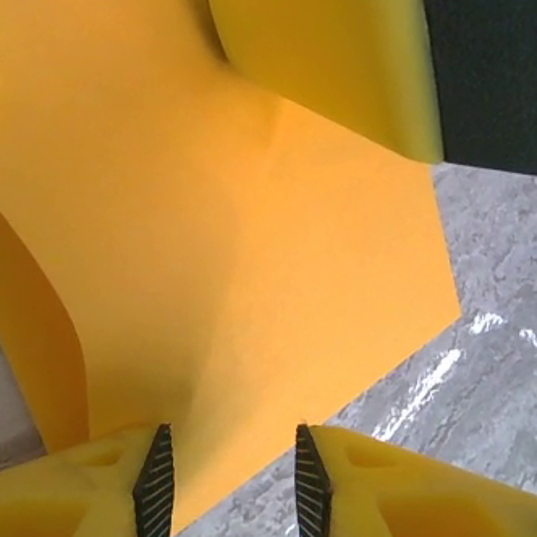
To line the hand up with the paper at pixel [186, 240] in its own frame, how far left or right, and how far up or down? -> left: 0.008 metres, then up: 0.025 metres
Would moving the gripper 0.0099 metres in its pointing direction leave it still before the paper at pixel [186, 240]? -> yes
